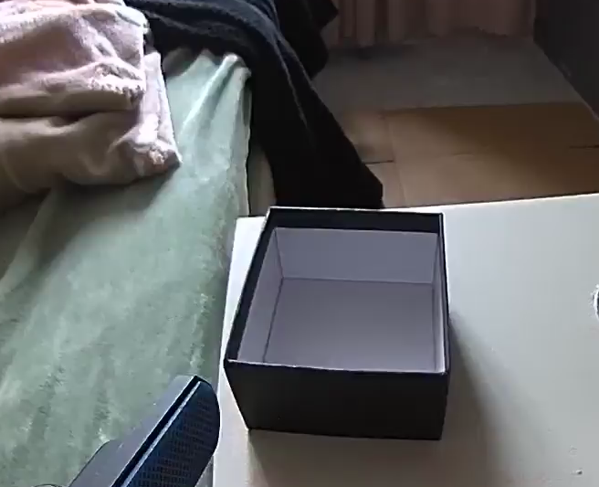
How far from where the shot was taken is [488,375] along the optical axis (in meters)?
0.295

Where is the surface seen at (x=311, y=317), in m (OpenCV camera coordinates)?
(0.007, 0.045, 0.341)

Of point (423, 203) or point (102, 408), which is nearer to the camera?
point (102, 408)

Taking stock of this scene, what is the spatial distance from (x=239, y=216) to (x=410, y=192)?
70.3cm

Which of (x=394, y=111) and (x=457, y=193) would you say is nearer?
(x=457, y=193)

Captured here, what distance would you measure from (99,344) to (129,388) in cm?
4.2

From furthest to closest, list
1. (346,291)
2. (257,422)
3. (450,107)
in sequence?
(450,107)
(346,291)
(257,422)

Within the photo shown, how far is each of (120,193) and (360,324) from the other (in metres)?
0.251

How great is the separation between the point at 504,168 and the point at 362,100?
18.17 inches

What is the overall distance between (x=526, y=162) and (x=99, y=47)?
96.3 cm

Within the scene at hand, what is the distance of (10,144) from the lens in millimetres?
425

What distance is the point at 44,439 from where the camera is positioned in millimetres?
293

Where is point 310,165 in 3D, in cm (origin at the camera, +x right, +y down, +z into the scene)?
(1.5, -12.0, 87.6)

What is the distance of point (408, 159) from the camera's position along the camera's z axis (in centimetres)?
122.9

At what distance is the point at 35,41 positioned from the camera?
48.5cm

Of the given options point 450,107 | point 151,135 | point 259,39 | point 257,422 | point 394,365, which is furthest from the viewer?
point 450,107

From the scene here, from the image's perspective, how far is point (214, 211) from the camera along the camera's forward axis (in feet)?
1.497

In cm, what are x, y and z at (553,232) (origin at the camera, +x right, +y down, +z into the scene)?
(18.1, -0.7, 37.3)

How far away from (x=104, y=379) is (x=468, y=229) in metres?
0.266

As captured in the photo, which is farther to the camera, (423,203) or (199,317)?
(423,203)

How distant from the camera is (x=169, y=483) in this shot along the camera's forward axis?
0.093 m

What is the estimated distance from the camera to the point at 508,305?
0.331m

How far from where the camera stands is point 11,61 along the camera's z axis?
1.542 ft
